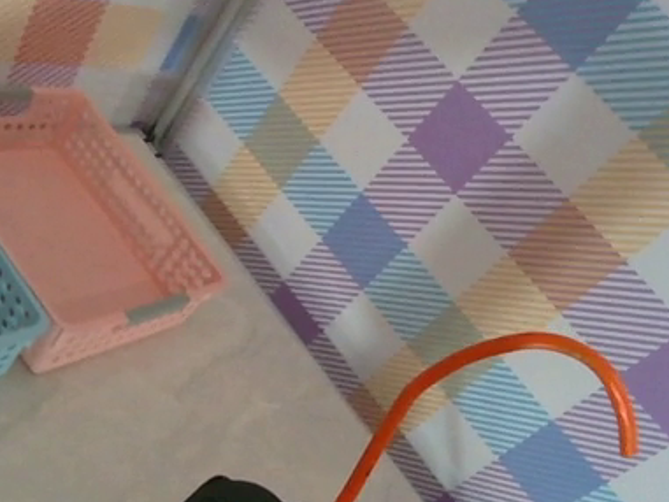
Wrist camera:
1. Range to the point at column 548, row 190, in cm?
74.0 cm
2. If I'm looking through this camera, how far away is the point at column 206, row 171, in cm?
99.6 cm
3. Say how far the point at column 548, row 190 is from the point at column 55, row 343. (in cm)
51.0 cm
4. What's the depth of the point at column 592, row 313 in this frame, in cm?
73.2 cm
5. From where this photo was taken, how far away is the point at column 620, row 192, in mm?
702 mm
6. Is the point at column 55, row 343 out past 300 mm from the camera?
yep
